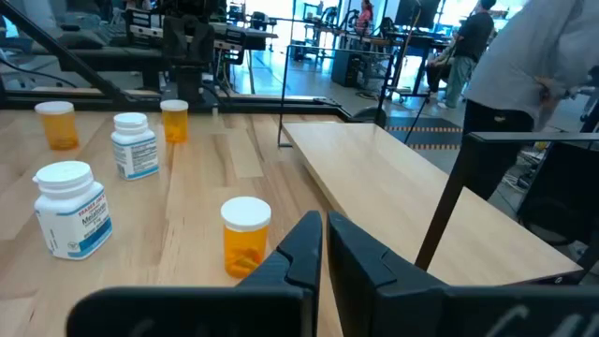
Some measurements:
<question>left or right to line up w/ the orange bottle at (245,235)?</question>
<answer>left</answer>
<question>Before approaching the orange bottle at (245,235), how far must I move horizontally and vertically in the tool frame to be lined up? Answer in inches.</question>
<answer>left by 2.2, down by 3.5</answer>
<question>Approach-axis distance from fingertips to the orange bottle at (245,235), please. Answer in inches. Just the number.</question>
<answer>5.1</answer>
